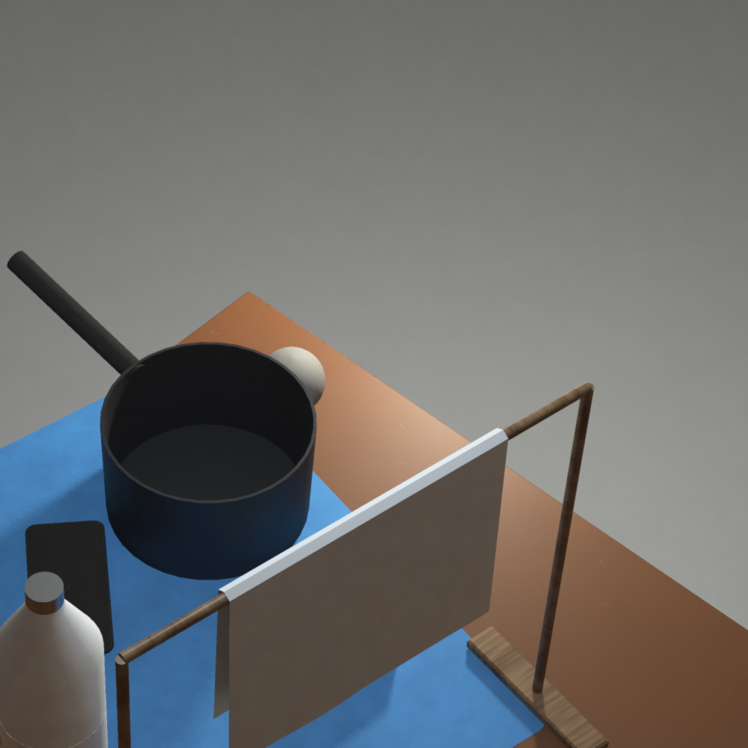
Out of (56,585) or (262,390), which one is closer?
(56,585)

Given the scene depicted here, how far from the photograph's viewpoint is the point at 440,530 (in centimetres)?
198.1

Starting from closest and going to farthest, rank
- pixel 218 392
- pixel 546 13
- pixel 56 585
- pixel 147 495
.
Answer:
pixel 56 585 < pixel 147 495 < pixel 218 392 < pixel 546 13

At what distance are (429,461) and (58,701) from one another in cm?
59.6

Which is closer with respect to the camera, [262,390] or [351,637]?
[351,637]

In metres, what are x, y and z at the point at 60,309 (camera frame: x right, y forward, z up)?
(-0.298, 2.436, 0.061)

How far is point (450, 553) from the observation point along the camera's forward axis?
201.3 centimetres

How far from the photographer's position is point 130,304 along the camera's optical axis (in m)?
3.497

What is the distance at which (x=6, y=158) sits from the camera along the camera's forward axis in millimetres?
3683

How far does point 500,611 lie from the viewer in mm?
2378

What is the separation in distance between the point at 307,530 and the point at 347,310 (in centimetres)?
110.5

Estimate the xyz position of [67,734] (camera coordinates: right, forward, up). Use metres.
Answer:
(-0.245, 2.051, -0.288)

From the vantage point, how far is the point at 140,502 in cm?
232.8

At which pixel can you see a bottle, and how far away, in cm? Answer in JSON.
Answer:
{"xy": [51, 672], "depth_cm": 200.0}

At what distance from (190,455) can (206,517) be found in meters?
0.178

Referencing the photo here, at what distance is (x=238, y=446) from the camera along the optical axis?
2.494 m

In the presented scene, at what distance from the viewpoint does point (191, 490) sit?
2.452 m

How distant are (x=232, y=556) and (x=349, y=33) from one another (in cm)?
170.0
